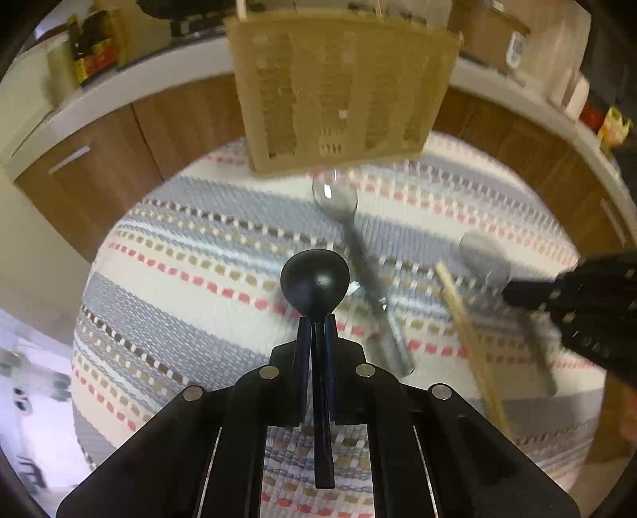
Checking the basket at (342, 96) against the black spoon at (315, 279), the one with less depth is the black spoon.
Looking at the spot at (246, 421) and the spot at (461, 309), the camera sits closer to the spot at (246, 421).
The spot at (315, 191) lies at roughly 20.5 centimeters from the camera.
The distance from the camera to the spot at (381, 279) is 16.8 centimeters.
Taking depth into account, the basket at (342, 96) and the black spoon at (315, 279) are 14.0 centimeters apart.
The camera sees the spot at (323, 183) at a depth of 21.0 centimeters.
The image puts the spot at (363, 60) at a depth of 12.7 centimeters.
